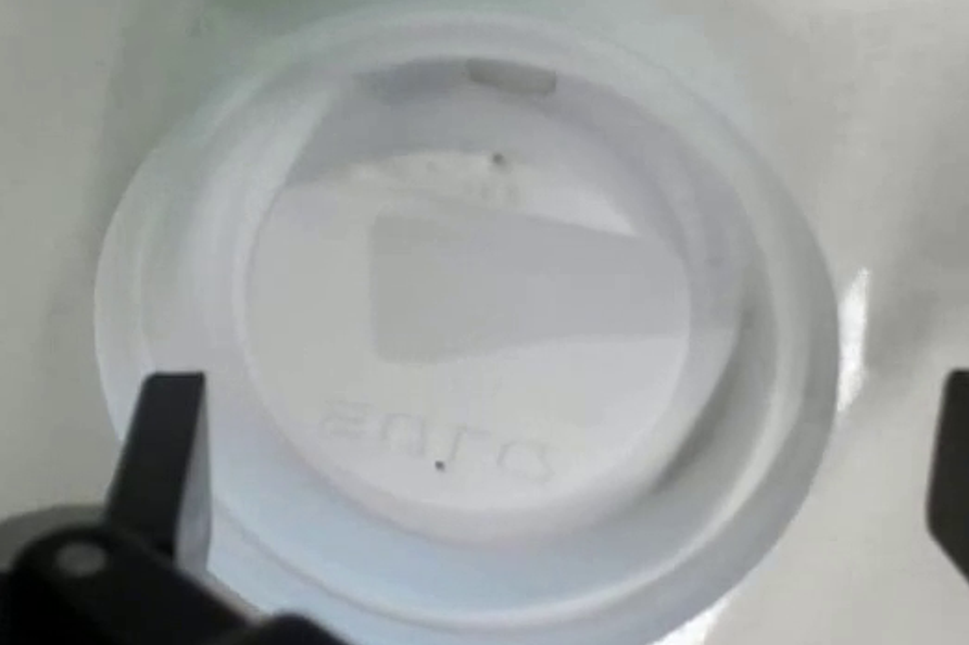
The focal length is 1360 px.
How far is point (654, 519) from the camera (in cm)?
19.0
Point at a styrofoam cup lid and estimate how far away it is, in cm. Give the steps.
Position in the image: (462, 245)
Opposite edges: (279, 44), (659, 633)
Span in pixels = √((659 − 279)² + (633 − 44)²) = 701 px
True span ≈ 9.8 cm
Depth = focal length × true span / span in pixels = 1360 × 9.8 / 701 = 19.0 cm
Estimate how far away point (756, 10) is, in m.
0.165
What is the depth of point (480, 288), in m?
0.183
